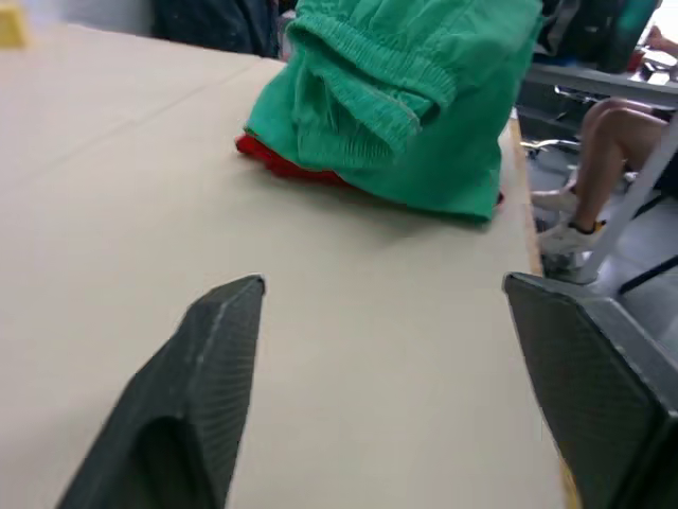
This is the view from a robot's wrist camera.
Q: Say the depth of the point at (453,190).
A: The point at (453,190) is at a depth of 13 inches.
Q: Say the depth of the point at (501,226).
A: The point at (501,226) is at a depth of 13 inches.
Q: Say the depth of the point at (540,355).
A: The point at (540,355) is at a depth of 3 inches.
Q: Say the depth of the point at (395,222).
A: The point at (395,222) is at a depth of 12 inches.
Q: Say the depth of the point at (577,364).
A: The point at (577,364) is at a depth of 3 inches.
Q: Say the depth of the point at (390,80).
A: The point at (390,80) is at a depth of 11 inches.
